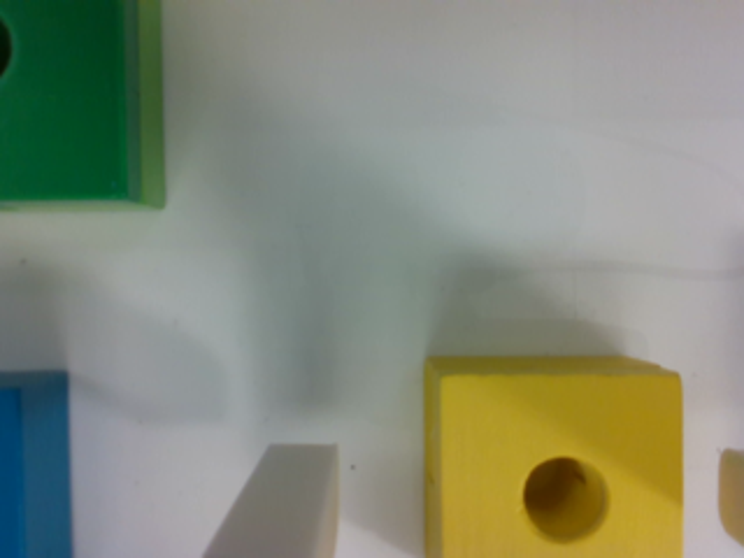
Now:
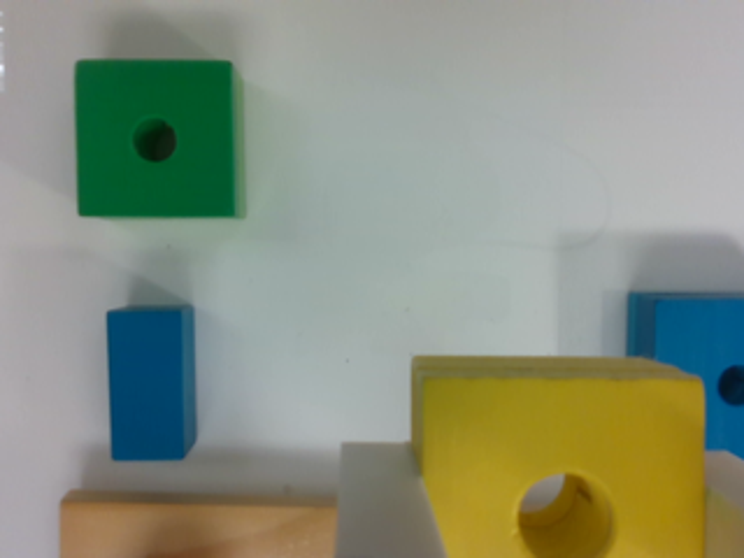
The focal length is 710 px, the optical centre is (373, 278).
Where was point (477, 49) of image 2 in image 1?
out of view
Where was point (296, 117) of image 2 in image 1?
[254, 27]
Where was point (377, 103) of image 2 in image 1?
out of view
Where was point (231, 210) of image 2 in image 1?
[121, 186]
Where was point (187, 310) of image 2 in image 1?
[48, 380]
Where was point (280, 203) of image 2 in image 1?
[225, 182]
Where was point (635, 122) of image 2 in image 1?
out of view
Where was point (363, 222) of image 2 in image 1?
[375, 215]
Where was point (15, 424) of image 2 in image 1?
out of view
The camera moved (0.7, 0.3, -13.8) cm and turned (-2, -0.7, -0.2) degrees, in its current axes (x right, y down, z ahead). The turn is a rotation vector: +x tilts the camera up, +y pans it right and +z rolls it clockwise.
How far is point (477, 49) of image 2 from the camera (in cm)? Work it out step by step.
Same point in image 1: out of view, so can't triangulate
Depth ~ 30.7 cm
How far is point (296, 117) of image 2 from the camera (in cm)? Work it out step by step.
Same point in image 1: (254, 27)
Lens distortion: small
Without the rotation = (254, 27) rotated by (2, 0.7, 0.2) degrees = (262, -1)
Disparity in y = -1 - 117 = -118 px
Pixels from centre = -1 - 278 = -279 px
Depth = (focal length * move down - pixels from centre * move ahead) / disparity = (710 * 0.3 - (-279) * (-13.8)) / (-118) = (213 - 3850.2) / (-118) = -3637.2 / (-118) = 30.8 cm
